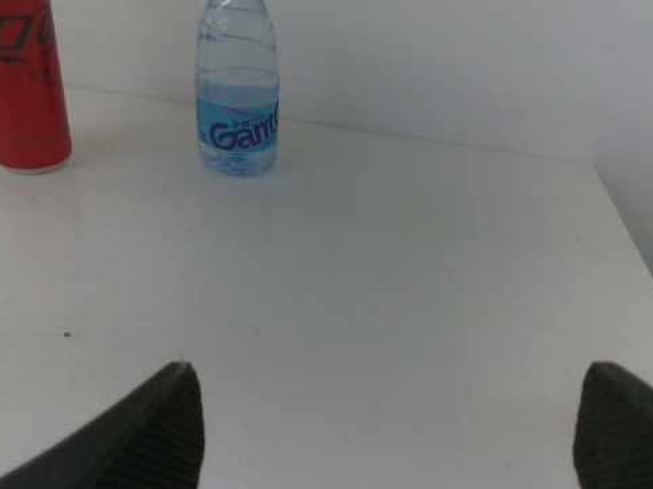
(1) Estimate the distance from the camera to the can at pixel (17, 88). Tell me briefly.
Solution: 0.443 meters.
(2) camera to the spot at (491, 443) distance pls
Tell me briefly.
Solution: Approximately 0.308 meters.
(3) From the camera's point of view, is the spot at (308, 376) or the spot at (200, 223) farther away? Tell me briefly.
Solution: I'd go with the spot at (200, 223).
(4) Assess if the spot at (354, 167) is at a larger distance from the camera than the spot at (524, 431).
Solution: yes
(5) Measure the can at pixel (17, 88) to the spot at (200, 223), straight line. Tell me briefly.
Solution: approx 0.155 meters
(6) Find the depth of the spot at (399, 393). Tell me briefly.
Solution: The spot at (399, 393) sits about 0.333 meters away.
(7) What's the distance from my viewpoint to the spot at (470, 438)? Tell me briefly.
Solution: The depth is 0.310 meters.
